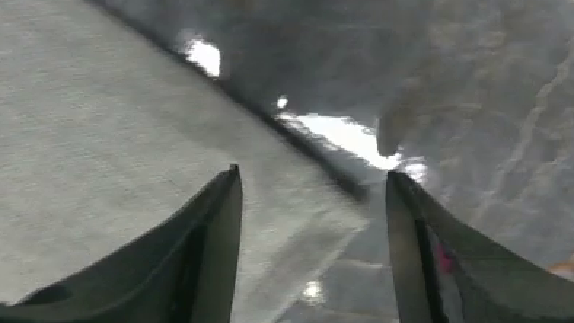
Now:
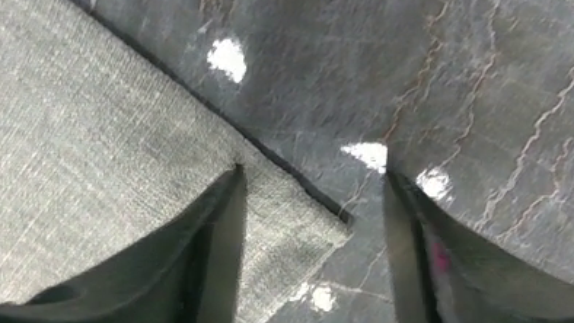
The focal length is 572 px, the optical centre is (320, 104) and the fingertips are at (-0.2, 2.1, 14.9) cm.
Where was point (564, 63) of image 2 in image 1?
[563, 37]
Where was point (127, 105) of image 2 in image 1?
[153, 99]
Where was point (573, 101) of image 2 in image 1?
[571, 72]
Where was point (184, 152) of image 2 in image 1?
[210, 141]
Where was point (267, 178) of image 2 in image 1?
[290, 166]
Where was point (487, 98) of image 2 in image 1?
[493, 74]
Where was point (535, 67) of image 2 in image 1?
[536, 42]
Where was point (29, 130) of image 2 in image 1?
[56, 130]
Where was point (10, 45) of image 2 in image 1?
[35, 49]
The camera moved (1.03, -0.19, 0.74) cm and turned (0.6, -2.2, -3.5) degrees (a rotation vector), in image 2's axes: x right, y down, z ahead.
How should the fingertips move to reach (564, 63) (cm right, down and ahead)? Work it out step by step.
Same point in image 1: (563, 37)
Lens distortion: small
Without the rotation = (563, 37) rotated by (-0.6, 2.2, 3.5) degrees = (593, 58)
Shift in x = 593 - 564 = 29 px
Pixels from centre = 593 - 320 = 273 px
Depth = (focal length · move right - pixels from centre · move ahead) / shift = (572 · 1.03 - 273 · 0.74) / 29 = (589.16 - 202.02) / 29 = 387.14 / 29 = 13.3 cm
Right of the camera = (x - centre x) · depth / focal length = (564 - 320) · 13.3 / 572 = 5.7 cm
Down from the camera = (y - centre y) · depth / focal length = (63 - 104) · 13.3 / 572 = -1.0 cm
Offset = (right, down, depth) - fingertips = (5.7, -1.0, 13.3) - (-0.2, 2.1, 14.9) = (5.9, -3.1, -1.6) cm
Between the fingers? no
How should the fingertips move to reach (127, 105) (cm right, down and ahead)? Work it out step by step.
Same point in image 1: (153, 99)
Lens distortion: small
Without the rotation = (153, 99) rotated by (-0.6, 2.2, 3.5) degrees = (177, 96)
Shift in x = 177 - 127 = 50 px
Pixels from centre = 177 - 320 = -143 px
Depth = (focal length · move right - pixels from centre · move ahead) / shift = (572 · 1.03 - (-143) · 0.74) / 50 = (589.16 - (-105.82)) / 50 = 694.98 / 50 = 13.9 cm
Right of the camera = (x - centre x) · depth / focal length = (127 - 320) · 13.9 / 572 = -4.7 cm
Down from the camera = (y - centre y) · depth / focal length = (105 - 104) · 13.9 / 572 = 0.0 cm
Offset = (right, down, depth) - fingertips = (-4.7, 0.0, 13.9) - (-0.2, 2.1, 14.9) = (-4.5, -2.1, -1.0) cm
Between the fingers? no
